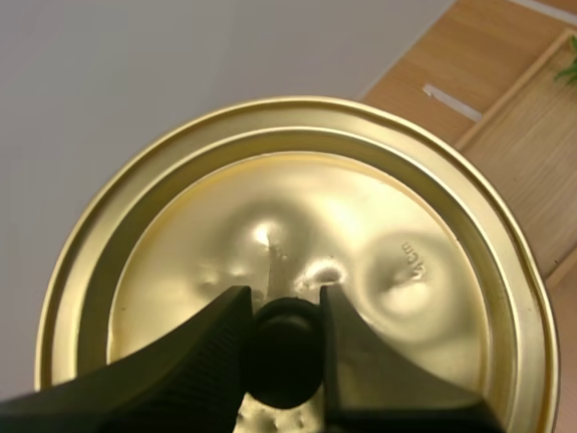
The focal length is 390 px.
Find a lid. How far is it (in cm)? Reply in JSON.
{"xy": [282, 197], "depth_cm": 14.4}
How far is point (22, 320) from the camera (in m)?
0.362
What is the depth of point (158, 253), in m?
0.143
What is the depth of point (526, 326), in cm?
12.8
